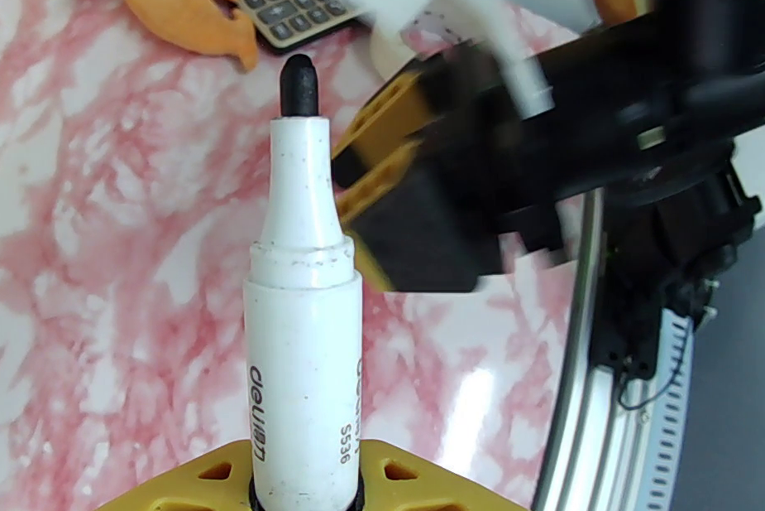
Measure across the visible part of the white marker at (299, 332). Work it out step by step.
Actual span ≈ 1.4 cm
Edges: (246, 332), (361, 332)
Span in the image = 361 − 246 = 115 px
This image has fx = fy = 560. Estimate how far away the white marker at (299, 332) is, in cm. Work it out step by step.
Distance = focal length × actual span ÷ span in the image = 560 × 1.4 ÷ 115 = 6.8 cm
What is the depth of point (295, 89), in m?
0.071
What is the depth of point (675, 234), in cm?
32.7
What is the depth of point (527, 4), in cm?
59.3
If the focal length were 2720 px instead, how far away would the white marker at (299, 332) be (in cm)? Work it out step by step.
Distance = focal length × actual span ÷ span in the image = 2720 × 1.4 ÷ 115 = 33.1 cm
